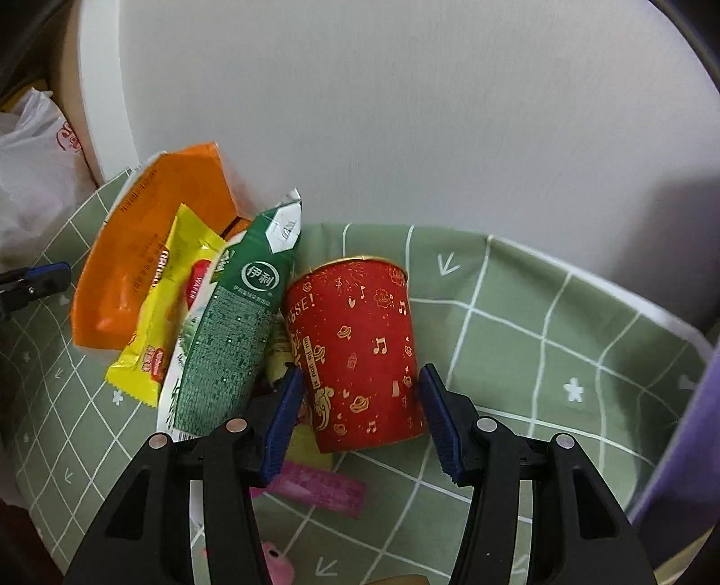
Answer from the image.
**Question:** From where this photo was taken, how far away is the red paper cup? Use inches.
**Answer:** 4.3 inches

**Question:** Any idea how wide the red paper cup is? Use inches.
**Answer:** 2.0 inches

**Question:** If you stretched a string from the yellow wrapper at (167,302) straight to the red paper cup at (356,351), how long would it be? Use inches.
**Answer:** 4.3 inches

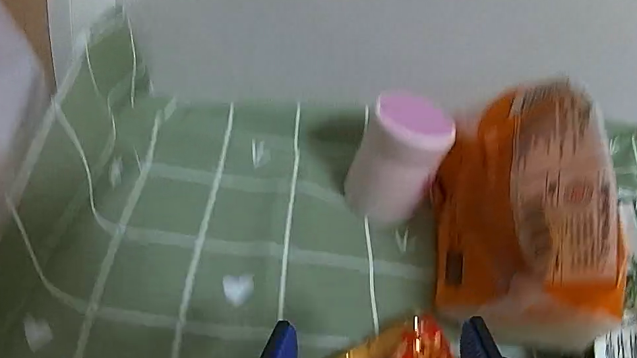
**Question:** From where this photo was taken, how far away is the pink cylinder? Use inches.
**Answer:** 8.5 inches

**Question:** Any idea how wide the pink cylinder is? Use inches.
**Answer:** 1.8 inches

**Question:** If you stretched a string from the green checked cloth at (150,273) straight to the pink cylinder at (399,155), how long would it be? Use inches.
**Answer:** 5.6 inches

